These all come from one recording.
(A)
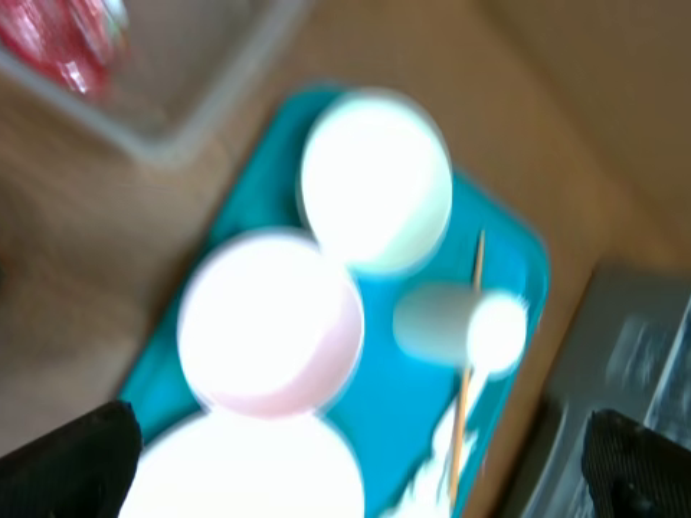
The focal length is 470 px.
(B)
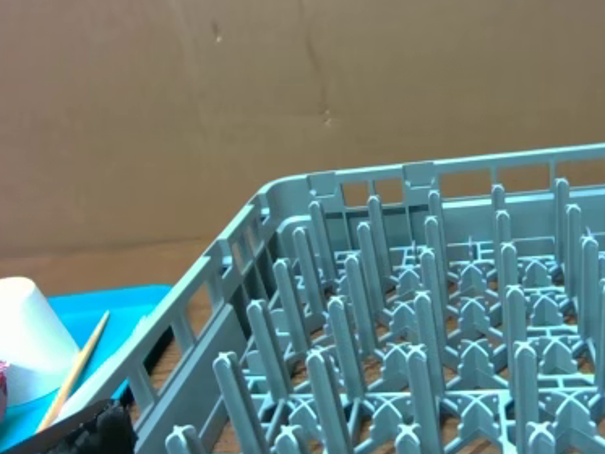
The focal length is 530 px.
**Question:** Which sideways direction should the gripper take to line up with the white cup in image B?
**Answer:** left

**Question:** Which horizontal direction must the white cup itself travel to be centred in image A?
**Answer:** left

